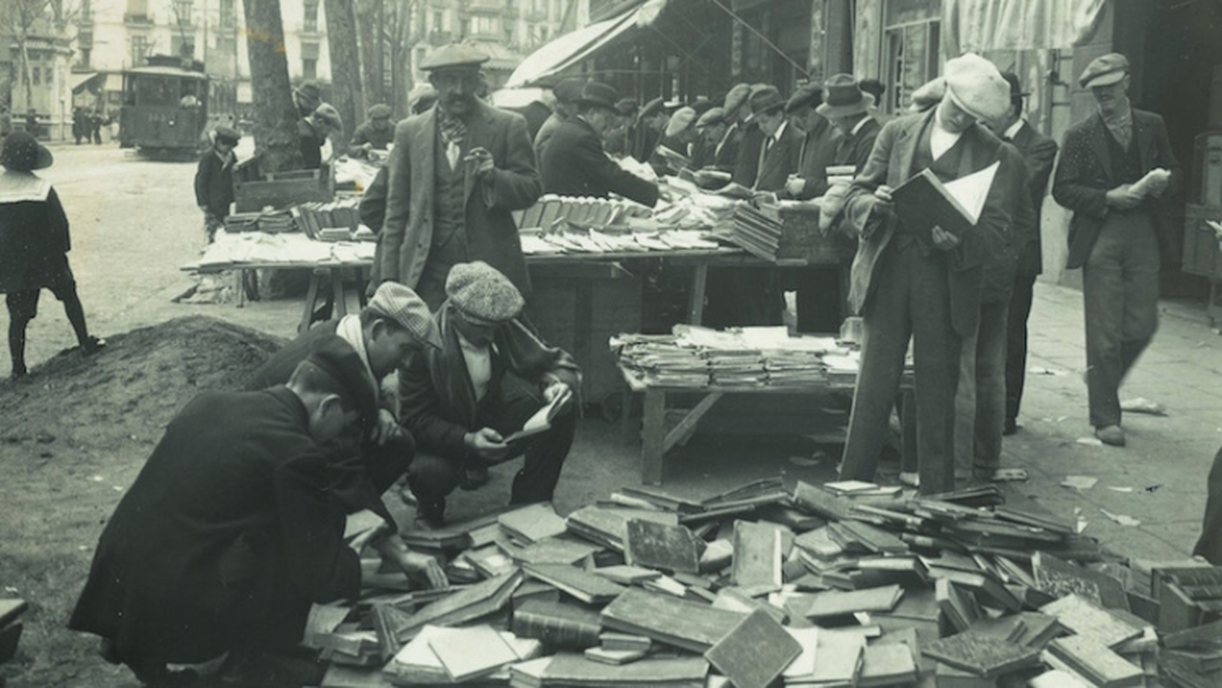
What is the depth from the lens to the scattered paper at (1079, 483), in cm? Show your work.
Edge pixels: (1061, 481), (1096, 483)
Actual size across the line of sight ≈ 19.4 cm
Size in pixels = sqrt((1096 - 1061)^2 + (483 - 481)^2) = 35 px
Focal length ≈ 1350 px
Depth = focal length * actual size / size in pixels = 1350 * 19.4 / 35 = 748.3 cm
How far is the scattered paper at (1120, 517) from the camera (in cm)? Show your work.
Edge pixels: (1099, 511), (1141, 523)
Actual size across the line of sight ≈ 21.6 cm
Size in pixels = sqrt((1141 - 1099)^2 + (523 - 511)^2) = 44 px
Depth = focal length * actual size / size in pixels = 1350 * 21.6 / 44 = 662.7 cm
